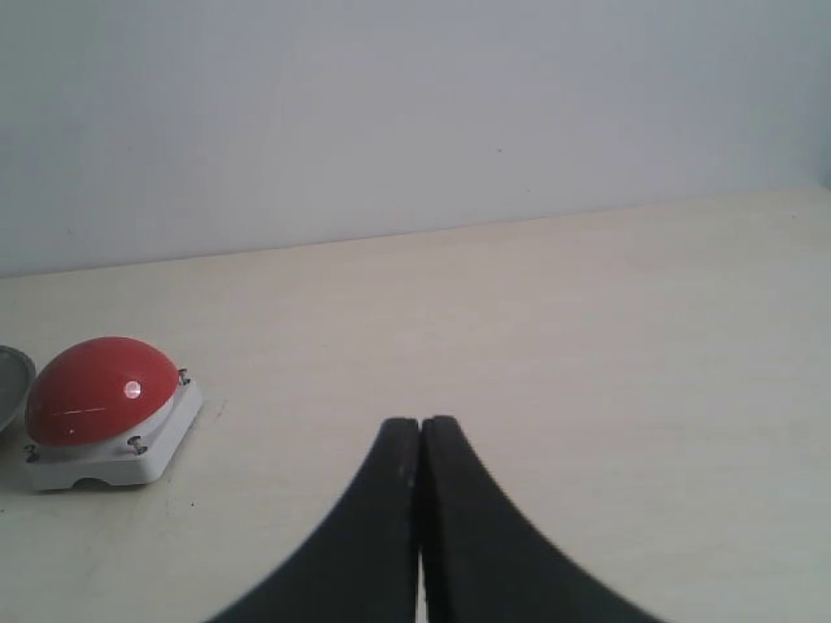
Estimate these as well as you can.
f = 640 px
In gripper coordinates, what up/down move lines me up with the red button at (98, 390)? 11.9 centimeters down.
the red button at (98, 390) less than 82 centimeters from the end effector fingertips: Yep.
